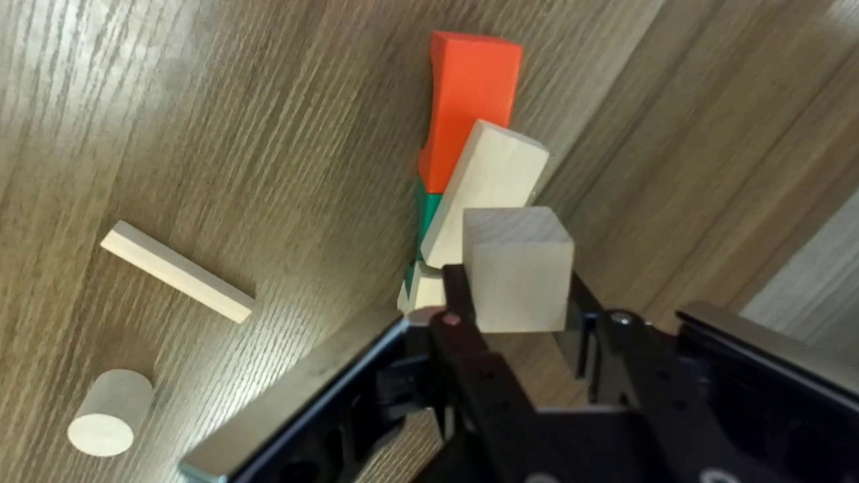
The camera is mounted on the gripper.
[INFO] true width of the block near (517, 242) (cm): 3.2
